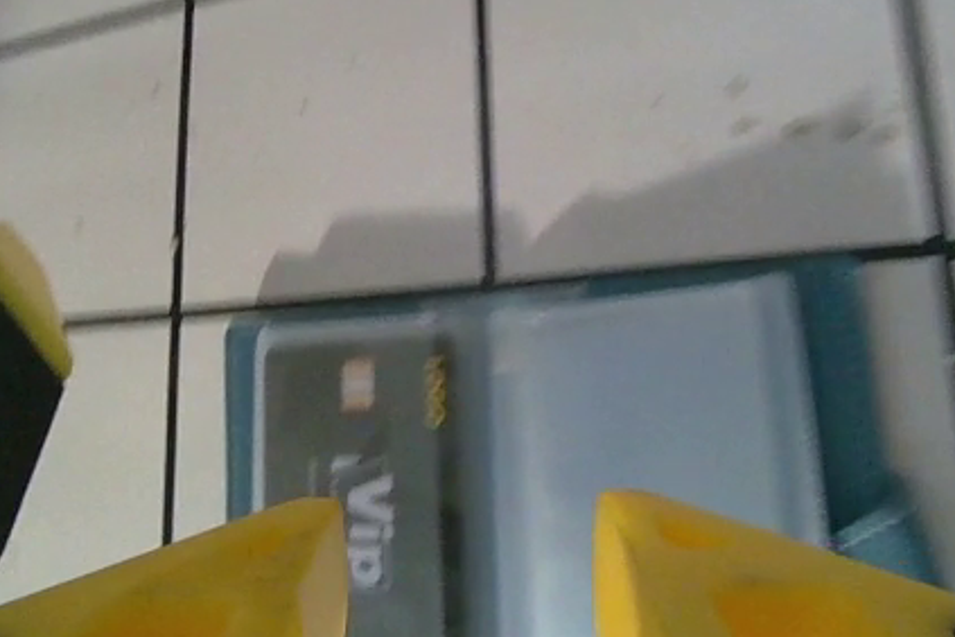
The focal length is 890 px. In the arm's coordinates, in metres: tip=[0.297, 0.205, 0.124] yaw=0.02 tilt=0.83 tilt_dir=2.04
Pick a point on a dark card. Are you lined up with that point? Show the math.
Dark card: pixel (369, 509)
Going straight down, the gripper lands at: (689, 494)
Error right in the picture ≈ -0.074 m
Error up in the picture ≈ -0.004 m
Picture right, in the arm's axes = (cos(yaw), sin(yaw)) = (cos(0.02), sin(0.02)) = (1.000, 0.020)
Picture up, in the arm's axes = (-sin(yaw), cos(yaw)) = (-0.020, 1.000)
Move = error right · picture right + error up · picture up = -0.074 · (1.000, 0.020) + (-0.004) · (-0.020, 1.000) = (-0.074, -0.005) m
Target = tip + move = (0.297, 0.205) + (-0.074, -0.005) = (0.223, 0.200) m
Distance to move = √((-0.074)² + (-0.005)²) = 0.074 m
Lined up (within 0.02 m)? 0.074 ≥ 0.02, so no
